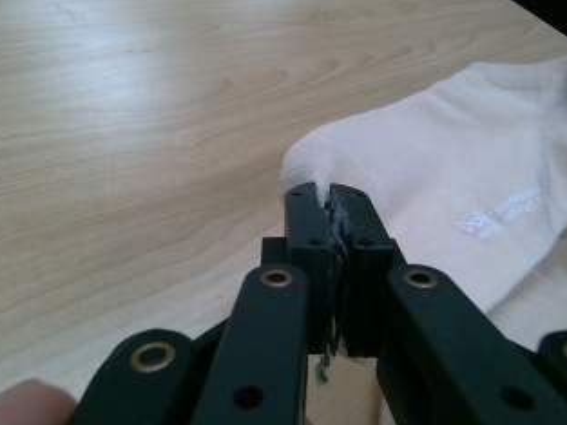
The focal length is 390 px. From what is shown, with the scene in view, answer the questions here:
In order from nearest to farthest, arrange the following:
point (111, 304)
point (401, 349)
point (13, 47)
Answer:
point (401, 349)
point (111, 304)
point (13, 47)

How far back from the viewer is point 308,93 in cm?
26.5

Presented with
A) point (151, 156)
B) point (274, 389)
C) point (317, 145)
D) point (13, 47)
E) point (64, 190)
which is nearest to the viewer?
point (274, 389)

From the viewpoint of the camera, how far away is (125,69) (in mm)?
236

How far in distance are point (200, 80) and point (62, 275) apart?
0.479 ft

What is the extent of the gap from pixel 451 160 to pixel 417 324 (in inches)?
3.90

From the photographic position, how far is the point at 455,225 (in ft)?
0.403

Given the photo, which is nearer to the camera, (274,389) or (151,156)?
(274,389)

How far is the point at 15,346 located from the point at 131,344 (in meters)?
0.106

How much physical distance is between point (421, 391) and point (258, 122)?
7.64 inches

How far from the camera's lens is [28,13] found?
0.247 meters

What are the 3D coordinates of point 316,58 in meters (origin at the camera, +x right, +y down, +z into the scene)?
(0.025, -0.115, 0.293)

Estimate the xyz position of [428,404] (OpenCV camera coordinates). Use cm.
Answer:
(2.3, 3.1, 6.3)

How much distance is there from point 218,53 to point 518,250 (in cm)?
22.5

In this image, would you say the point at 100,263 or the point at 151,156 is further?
the point at 151,156

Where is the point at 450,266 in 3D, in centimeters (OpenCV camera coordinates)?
(4.7, 1.5, 11.1)

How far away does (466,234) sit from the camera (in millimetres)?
121

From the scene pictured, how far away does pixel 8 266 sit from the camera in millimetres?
152

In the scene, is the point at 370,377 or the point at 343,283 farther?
the point at 370,377

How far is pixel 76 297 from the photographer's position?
0.496 feet

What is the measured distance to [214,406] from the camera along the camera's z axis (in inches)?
1.90

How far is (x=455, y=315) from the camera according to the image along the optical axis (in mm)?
63

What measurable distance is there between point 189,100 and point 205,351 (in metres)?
0.195
